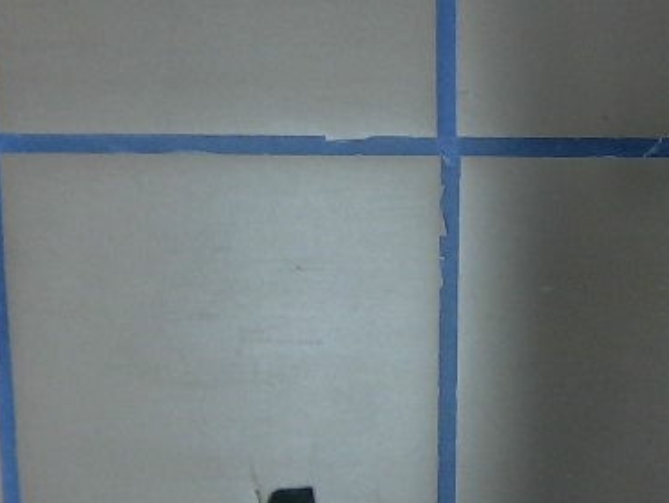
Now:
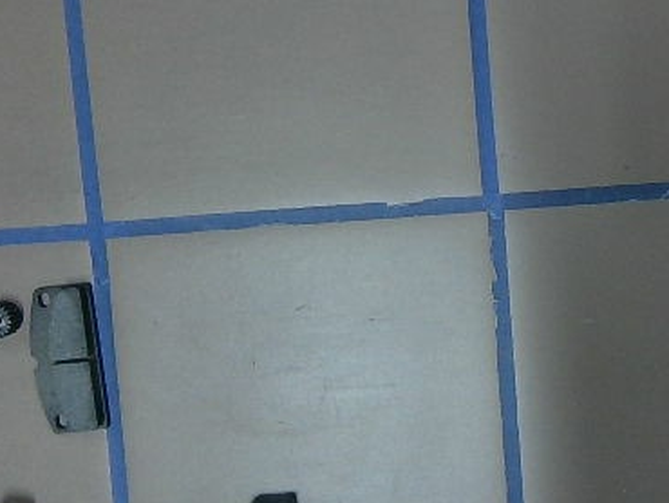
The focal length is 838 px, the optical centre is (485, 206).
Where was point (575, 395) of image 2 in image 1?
[524, 369]
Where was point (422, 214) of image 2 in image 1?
[364, 152]
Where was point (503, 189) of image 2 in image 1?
[461, 131]
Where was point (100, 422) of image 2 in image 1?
out of view
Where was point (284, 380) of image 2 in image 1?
[197, 328]
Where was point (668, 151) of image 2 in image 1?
[655, 102]
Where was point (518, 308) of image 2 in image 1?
[467, 268]
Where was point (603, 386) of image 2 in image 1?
[555, 362]
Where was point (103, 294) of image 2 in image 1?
out of view
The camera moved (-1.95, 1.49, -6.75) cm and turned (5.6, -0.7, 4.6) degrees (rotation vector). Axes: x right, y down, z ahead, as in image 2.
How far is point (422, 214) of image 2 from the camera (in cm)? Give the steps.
Match in image 1: (364, 152)
Lens distortion: small
Without the rotation = (364, 152) rotated by (-5.6, 0.7, -4.6) degrees = (374, 243)
Disparity in x = 374 - 422 = -48 px
Pixels from centre = 374 - 485 = -111 px
Depth = (focal length · move right - pixels from centre · move ahead) / disparity = (838 · (-1.95) - (-111) · (-6.75)) / (-48) = (-1634.1 - 749.25) / (-48) = -2383.35 / (-48) = 49.7 cm
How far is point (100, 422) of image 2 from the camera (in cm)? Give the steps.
Match in image 1: out of view, so can't triangulate
Depth by eye ≈ 50.5 cm
